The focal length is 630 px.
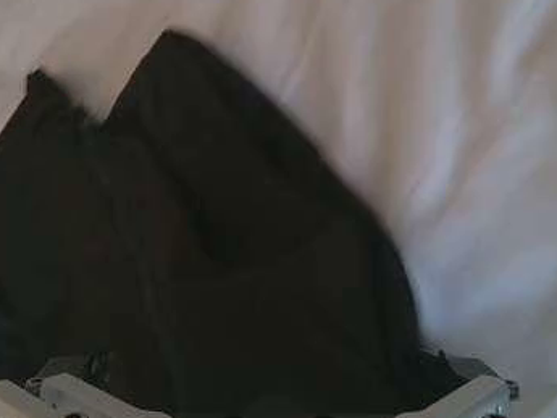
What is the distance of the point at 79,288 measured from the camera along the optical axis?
0.36 meters

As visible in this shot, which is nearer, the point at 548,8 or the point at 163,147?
the point at 548,8

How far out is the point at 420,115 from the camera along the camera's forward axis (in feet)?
0.88

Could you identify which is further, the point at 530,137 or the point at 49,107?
the point at 49,107

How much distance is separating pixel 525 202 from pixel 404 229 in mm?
49

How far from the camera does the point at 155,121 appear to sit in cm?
36.4

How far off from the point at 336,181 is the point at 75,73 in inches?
12.89

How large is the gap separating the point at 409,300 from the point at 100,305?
7.04 inches

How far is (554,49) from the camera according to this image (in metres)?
0.23

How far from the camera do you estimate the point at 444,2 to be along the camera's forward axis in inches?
10.84

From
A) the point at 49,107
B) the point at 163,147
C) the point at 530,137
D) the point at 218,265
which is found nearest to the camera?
the point at 530,137

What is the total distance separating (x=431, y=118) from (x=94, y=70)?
0.33 meters

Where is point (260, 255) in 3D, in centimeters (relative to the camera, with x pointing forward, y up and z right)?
(28.3, -2.1, -0.8)

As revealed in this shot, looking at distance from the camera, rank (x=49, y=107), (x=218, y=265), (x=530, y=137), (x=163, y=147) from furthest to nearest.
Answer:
(x=49, y=107) > (x=163, y=147) > (x=218, y=265) > (x=530, y=137)

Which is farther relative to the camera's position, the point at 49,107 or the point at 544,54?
the point at 49,107

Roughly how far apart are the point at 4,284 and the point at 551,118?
1.143 feet

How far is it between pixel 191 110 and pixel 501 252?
18.8cm

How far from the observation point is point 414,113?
0.27 metres

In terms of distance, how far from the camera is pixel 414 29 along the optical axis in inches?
11.12

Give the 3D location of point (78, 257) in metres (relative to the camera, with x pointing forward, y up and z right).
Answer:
(0.368, -0.029, -0.119)

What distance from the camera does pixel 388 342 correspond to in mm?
230

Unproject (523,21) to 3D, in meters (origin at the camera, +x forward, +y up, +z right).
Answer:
(0.246, 0.071, 0.092)

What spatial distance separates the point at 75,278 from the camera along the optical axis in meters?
0.36
